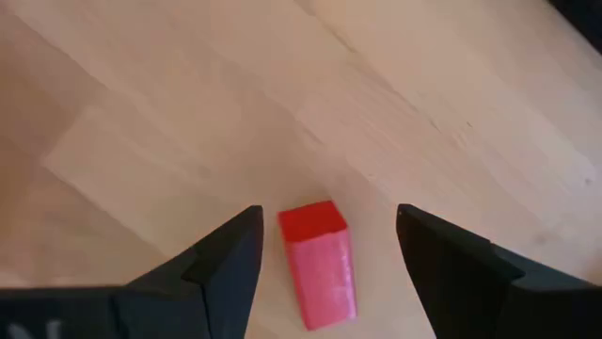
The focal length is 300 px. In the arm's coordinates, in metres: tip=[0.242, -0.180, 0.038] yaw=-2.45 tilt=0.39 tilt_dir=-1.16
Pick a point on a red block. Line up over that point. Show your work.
Red block: pixel (312, 224)
Spot straight below the gripper: (314, 207)
Offset right in the image ≈ -0.002 m
Offset up in the image ≈ -0.007 m
Image right, in the arm's axes = (cos(yaw), sin(yaw)) = (cos(-2.45), sin(-2.45)) = (-0.770, -0.638)
Image up, in the arm's axes = (-sin(yaw), cos(yaw)) = (0.638, -0.770)
Move = offset right · image right + offset up · image up = -0.002 · (-0.770, -0.638) + (-0.007) · (0.638, -0.770) = (-0.003, 0.007) m
Goal = tip + move = (0.242, -0.180) + (-0.003, 0.007) = (0.239, -0.173) m
Distance to move = √((-0.003)² + 0.007²) = 0.008 m
Lined up before the move (within 0.02 m)? 0.008 < 0.02, so yes
